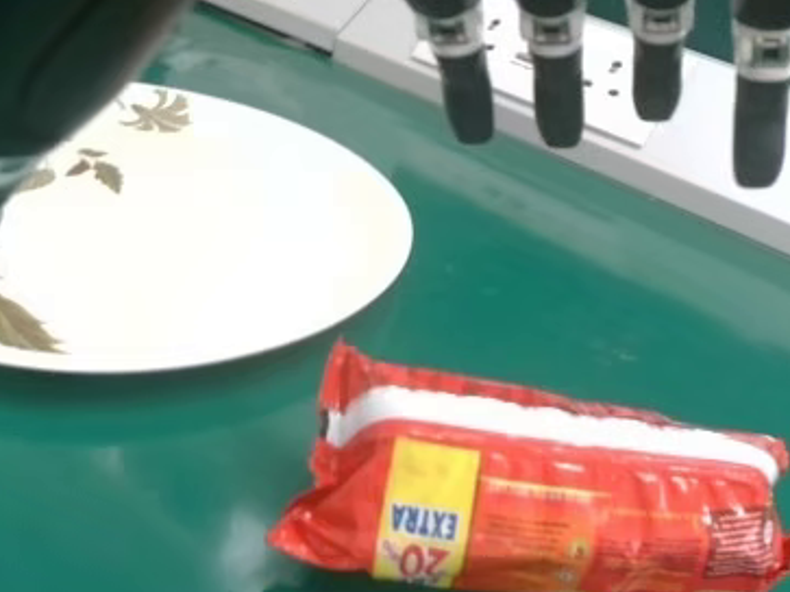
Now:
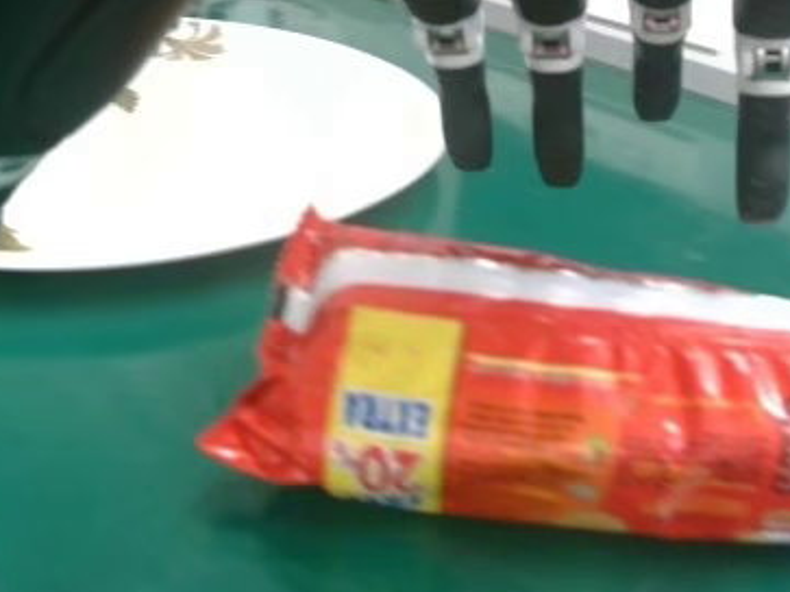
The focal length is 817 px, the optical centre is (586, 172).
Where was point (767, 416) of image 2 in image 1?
[700, 524]
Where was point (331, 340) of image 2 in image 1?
[380, 463]
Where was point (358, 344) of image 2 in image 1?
[401, 467]
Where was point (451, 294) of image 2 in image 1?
[470, 428]
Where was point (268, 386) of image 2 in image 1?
[322, 494]
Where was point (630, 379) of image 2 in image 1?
[602, 497]
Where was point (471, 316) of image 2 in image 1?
[486, 447]
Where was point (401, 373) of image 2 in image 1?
[435, 490]
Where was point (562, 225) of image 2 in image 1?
[513, 322]
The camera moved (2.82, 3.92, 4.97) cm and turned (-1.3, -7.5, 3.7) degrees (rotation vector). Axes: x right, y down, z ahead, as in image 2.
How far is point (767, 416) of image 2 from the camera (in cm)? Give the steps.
Same point in image 1: (700, 524)
Lens distortion: too large to triangulate
Depth ≈ 15.5 cm
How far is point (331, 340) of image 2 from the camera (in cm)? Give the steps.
Same point in image 1: (380, 463)
Lens distortion: too large to triangulate
Depth ≈ 15.4 cm
